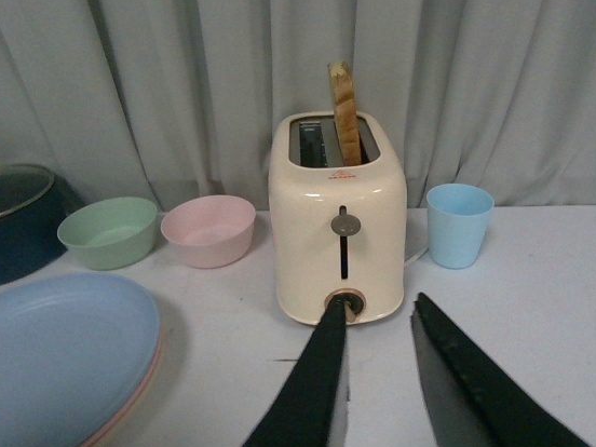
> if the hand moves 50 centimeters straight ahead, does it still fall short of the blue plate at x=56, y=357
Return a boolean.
False
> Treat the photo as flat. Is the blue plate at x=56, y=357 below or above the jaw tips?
Below
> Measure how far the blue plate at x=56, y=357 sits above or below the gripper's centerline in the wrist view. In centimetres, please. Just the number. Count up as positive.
-25.8
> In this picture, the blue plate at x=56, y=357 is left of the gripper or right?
left
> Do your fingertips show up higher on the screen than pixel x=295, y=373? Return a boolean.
True
